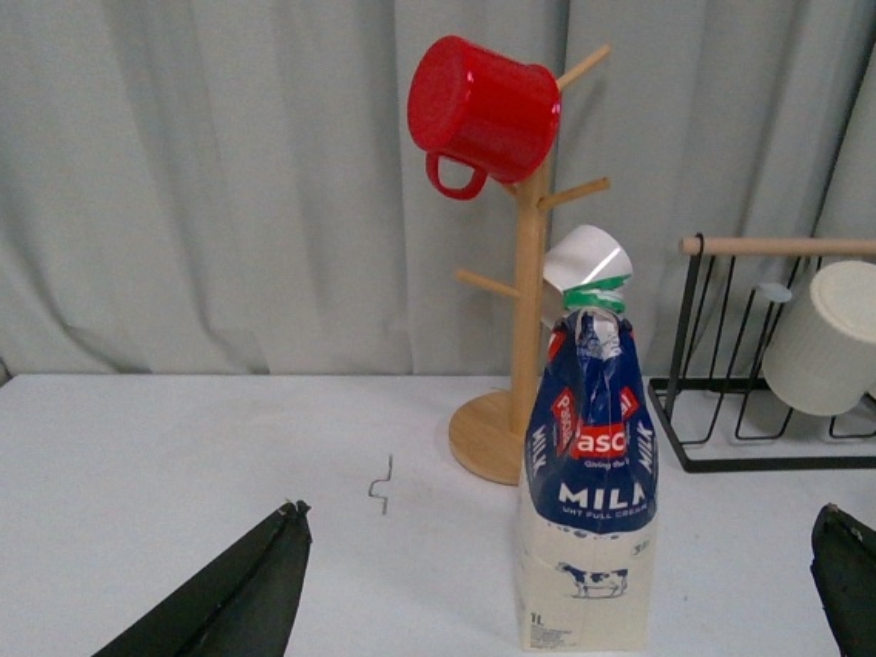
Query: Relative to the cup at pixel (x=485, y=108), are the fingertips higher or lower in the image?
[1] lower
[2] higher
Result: [1] lower
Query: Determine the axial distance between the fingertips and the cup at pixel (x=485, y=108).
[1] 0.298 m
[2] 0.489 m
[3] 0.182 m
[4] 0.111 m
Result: [1] 0.298 m
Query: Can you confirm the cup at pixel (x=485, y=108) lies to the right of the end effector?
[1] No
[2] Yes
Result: [1] No
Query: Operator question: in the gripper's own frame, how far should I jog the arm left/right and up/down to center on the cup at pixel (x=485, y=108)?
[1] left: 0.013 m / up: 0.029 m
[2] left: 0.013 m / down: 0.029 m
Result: [1] left: 0.013 m / up: 0.029 m
